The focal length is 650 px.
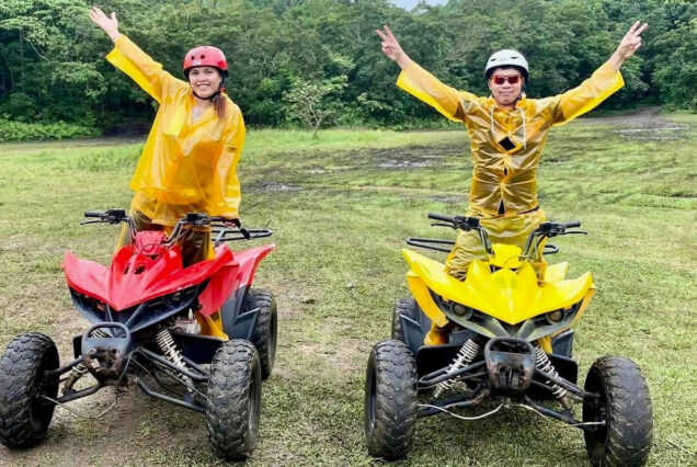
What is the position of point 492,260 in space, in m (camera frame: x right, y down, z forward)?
(0.75, 0.14, 3.39)

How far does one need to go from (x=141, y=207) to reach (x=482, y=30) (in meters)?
45.0

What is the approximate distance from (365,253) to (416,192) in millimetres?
5226

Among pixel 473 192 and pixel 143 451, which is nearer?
pixel 143 451

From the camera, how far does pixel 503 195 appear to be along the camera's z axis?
12.3 ft

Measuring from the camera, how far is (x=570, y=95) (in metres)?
3.75

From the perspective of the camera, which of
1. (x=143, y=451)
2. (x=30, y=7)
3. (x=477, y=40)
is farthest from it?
(x=477, y=40)

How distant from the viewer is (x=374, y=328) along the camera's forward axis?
530 cm

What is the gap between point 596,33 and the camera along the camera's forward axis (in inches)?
1921

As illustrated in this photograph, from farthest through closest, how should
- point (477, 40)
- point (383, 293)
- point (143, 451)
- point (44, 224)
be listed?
point (477, 40) → point (44, 224) → point (383, 293) → point (143, 451)

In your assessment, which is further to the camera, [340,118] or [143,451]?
[340,118]

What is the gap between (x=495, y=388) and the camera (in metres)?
2.93

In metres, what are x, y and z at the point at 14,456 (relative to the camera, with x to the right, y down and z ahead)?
(-1.61, 1.08, 3.13)

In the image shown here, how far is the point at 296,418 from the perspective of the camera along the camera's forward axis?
12.1ft

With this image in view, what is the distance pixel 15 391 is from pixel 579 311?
2714mm

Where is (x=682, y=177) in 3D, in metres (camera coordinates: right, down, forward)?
(6.97, -1.18, 13.59)

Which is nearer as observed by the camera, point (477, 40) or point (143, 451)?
point (143, 451)

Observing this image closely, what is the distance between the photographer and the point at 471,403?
3.04m

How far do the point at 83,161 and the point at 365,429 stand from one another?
53.0ft

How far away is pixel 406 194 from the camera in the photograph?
12.4 meters

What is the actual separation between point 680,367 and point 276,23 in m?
39.7

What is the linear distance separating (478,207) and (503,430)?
126 cm

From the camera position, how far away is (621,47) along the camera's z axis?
152 inches
